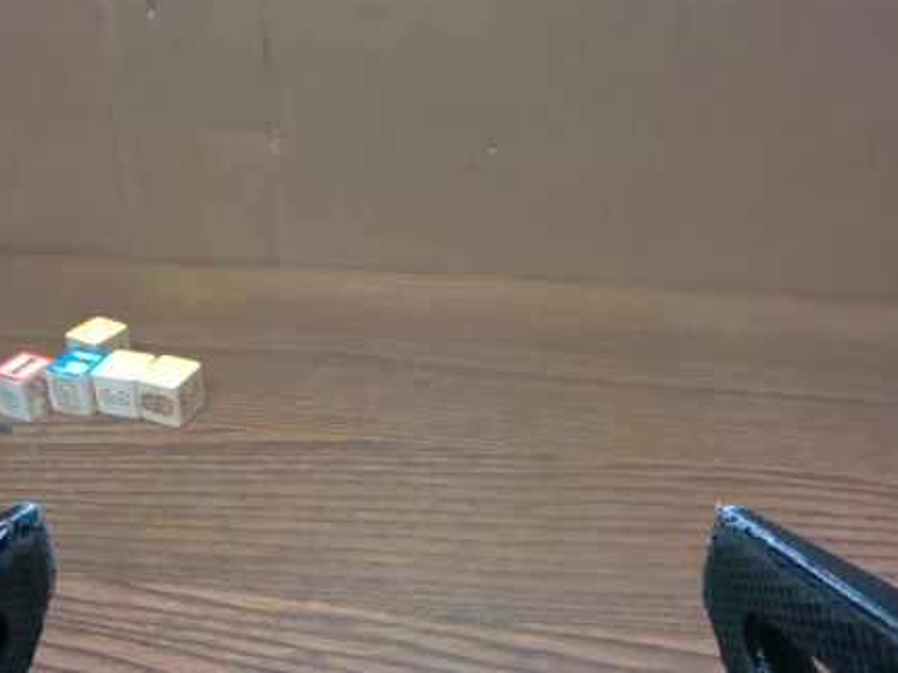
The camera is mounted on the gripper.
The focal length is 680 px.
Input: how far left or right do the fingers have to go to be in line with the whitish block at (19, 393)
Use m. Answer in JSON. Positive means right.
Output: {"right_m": -0.221}
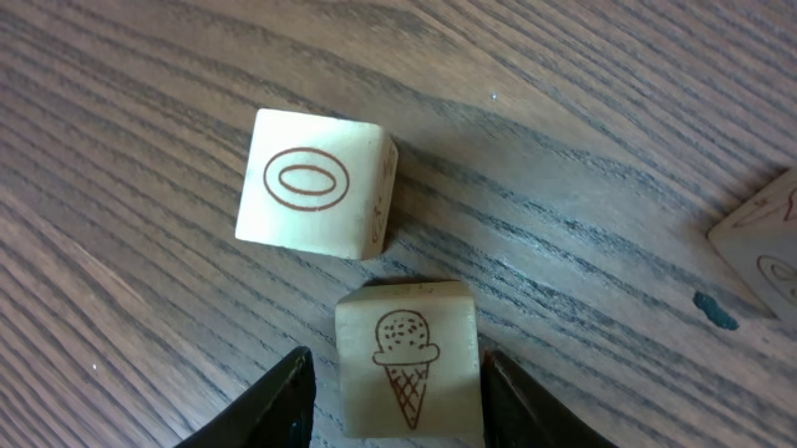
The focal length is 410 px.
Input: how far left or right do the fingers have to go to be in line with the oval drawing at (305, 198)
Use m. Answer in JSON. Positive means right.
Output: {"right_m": -0.019}
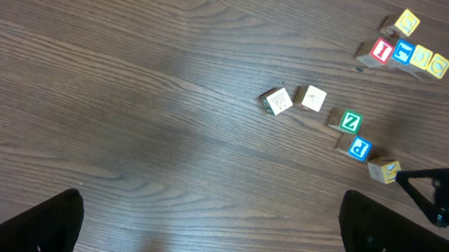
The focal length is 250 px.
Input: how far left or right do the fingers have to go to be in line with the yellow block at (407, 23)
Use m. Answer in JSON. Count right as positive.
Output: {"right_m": 0.294}
